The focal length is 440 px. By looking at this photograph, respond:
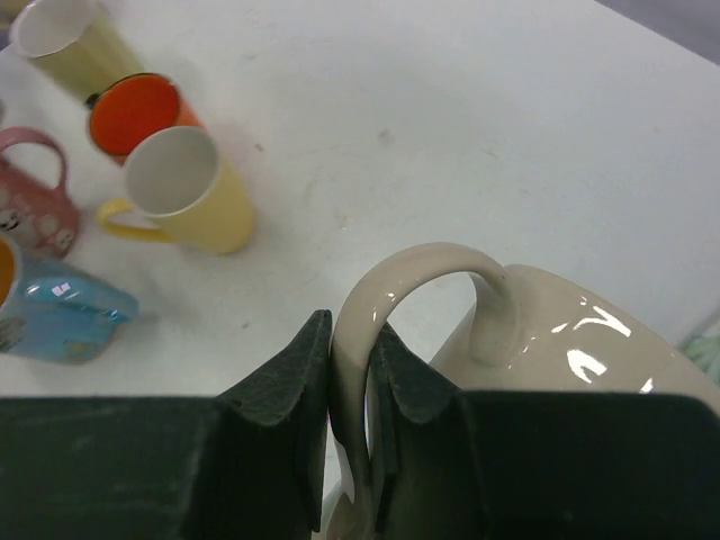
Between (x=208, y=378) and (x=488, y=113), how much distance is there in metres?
0.355

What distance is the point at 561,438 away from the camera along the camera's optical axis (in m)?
0.032

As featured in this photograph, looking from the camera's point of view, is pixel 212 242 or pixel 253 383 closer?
pixel 253 383

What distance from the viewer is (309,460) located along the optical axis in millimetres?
74

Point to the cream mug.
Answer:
(563, 326)

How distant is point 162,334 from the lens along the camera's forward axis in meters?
0.398

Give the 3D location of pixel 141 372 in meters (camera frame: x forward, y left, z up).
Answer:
(0.389, 0.191, -0.092)

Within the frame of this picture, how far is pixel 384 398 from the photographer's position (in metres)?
0.081

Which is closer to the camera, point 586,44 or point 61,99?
point 586,44

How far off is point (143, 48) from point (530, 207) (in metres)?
0.484

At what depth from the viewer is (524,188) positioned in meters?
0.392

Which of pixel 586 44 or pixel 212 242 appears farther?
pixel 586 44

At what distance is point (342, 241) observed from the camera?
0.402 meters

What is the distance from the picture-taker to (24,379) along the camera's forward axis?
40.5 centimetres

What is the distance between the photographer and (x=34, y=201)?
0.397 meters

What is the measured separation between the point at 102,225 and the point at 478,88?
36.3 cm

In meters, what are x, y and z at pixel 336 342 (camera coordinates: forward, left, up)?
(0.114, 0.005, -0.019)
